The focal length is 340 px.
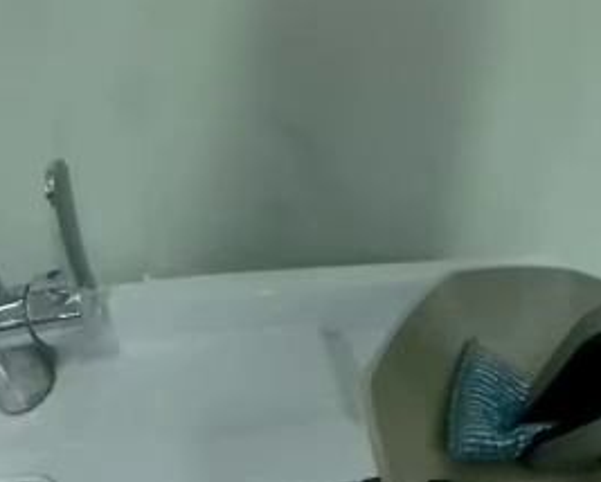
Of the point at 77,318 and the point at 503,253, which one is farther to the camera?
the point at 503,253

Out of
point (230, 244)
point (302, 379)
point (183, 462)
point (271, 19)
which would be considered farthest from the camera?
point (230, 244)

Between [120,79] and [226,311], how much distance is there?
23.4cm

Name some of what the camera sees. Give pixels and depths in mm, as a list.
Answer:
- scrubber (491, 402): 168 mm

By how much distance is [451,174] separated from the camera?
14.69 inches

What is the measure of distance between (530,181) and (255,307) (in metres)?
0.37

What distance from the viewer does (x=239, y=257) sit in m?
0.39

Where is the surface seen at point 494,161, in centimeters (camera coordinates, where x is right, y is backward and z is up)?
(22.4, -36.7, 10.5)

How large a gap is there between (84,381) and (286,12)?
0.34 m

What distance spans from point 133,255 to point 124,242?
0.057 ft

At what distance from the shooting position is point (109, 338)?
0.24 metres

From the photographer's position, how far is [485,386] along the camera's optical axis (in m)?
0.17

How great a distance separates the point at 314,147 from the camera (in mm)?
356

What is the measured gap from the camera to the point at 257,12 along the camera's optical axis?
302 mm

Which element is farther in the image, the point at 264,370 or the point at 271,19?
the point at 271,19

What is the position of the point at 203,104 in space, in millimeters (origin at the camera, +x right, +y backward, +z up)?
(-93, -329, 128)

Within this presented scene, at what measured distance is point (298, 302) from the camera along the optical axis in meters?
0.26

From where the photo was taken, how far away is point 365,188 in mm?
376
